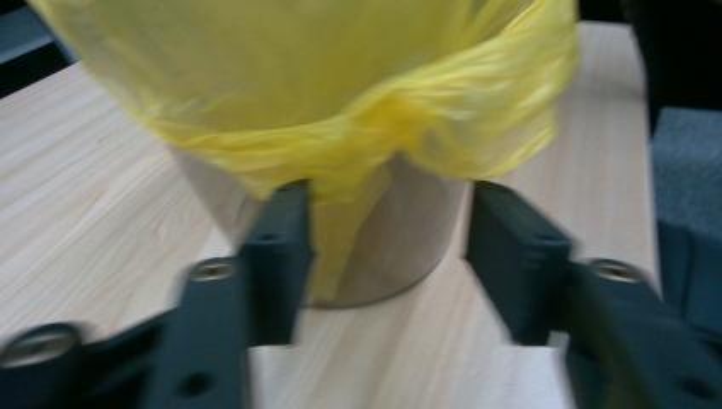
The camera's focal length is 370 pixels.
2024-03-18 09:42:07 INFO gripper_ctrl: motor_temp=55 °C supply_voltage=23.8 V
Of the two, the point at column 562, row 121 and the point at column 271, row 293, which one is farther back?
point at column 562, row 121
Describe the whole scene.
A round container with a yellow plastic bag folded over its rim stands on a light wood-grain surface. Two dark, blurry gripper jaws reach in from the bottom of the view, one on each side. Dark areas and a grey-blue textured surface are visible at the right edge.
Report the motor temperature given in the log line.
55 °C
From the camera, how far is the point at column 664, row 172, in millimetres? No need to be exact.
1163
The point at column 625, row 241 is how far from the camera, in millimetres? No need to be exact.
211
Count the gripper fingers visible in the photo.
Two
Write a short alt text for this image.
A gripper's dark jaws face a round container lined with a yellow plastic bag on a pale wood-grain surface.
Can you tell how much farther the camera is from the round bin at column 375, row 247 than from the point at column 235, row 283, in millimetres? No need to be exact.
96
